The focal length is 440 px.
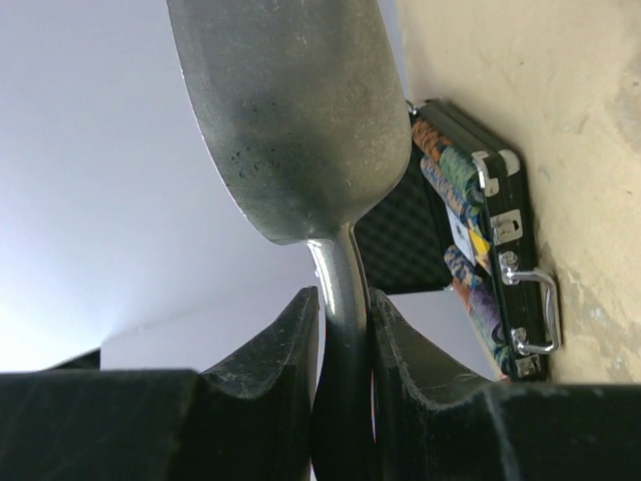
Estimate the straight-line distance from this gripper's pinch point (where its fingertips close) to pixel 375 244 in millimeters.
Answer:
510

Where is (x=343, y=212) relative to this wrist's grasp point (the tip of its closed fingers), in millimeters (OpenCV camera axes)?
(-2, -34, -49)

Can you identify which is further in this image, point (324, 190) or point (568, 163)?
point (568, 163)

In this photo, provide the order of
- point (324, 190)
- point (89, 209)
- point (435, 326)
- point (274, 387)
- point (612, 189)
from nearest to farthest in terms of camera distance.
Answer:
point (274, 387)
point (324, 190)
point (612, 189)
point (89, 209)
point (435, 326)

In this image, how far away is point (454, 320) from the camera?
37.22 inches

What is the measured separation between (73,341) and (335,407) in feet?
3.907

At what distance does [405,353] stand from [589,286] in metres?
0.271

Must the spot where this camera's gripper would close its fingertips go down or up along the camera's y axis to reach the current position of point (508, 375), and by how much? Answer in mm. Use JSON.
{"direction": "down", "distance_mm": 123}

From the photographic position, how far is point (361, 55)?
8.7 cm

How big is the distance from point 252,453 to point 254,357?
0.112ft

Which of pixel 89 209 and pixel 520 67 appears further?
pixel 89 209

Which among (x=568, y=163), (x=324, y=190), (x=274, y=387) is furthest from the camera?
(x=568, y=163)

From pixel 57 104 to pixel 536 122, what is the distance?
2.030ft

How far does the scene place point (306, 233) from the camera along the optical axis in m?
0.101

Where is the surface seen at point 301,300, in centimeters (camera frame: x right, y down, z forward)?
(-0.5, 1.8, 13.1)

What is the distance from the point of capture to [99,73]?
0.602 metres

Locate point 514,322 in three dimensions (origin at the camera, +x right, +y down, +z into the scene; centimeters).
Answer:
(18.9, 7.9, 41.0)

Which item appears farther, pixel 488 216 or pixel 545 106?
pixel 488 216

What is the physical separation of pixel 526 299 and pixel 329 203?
363mm

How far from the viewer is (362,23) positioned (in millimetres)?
88

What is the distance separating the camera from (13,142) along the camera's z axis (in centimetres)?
65.1

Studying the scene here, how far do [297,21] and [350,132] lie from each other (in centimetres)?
2.3

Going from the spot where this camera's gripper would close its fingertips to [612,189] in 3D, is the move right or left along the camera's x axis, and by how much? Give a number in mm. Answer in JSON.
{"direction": "right", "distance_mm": 154}

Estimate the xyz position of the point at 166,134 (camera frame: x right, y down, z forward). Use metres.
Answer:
(-0.237, -0.163, 0.689)

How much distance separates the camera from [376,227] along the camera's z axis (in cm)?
63.5

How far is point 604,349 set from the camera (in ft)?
1.010

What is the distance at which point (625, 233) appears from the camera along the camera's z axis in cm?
23.2
